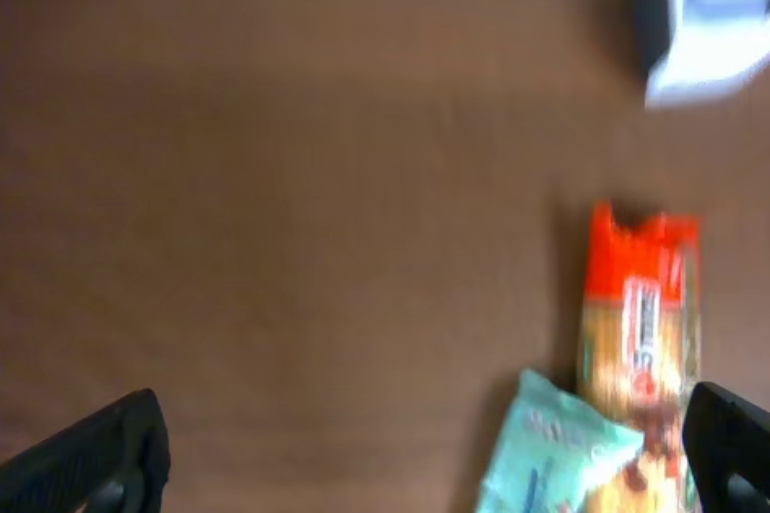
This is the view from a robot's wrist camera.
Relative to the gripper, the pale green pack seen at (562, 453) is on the right.
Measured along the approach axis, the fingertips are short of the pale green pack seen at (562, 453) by 16 cm.
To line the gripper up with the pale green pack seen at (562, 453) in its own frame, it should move 8 cm to the right and 19 cm down.
